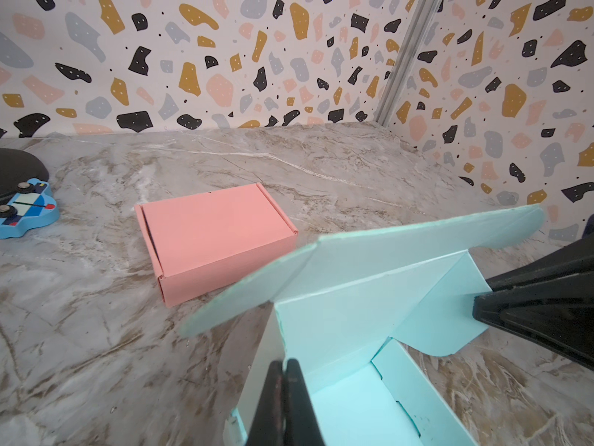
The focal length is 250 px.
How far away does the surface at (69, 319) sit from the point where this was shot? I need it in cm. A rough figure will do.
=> 21 cm
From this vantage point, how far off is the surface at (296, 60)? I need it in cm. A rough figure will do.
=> 57 cm
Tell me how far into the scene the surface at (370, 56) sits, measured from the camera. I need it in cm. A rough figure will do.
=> 67 cm
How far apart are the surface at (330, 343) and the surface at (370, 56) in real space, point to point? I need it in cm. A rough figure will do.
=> 72 cm
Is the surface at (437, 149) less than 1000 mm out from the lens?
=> Yes
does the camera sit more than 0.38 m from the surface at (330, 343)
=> No
